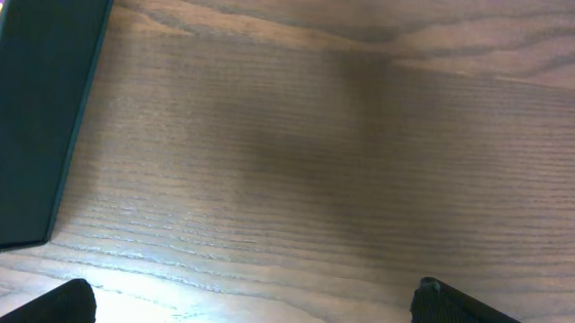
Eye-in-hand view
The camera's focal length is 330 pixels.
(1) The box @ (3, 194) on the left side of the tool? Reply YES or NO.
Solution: YES
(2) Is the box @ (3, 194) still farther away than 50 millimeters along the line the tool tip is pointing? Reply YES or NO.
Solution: YES
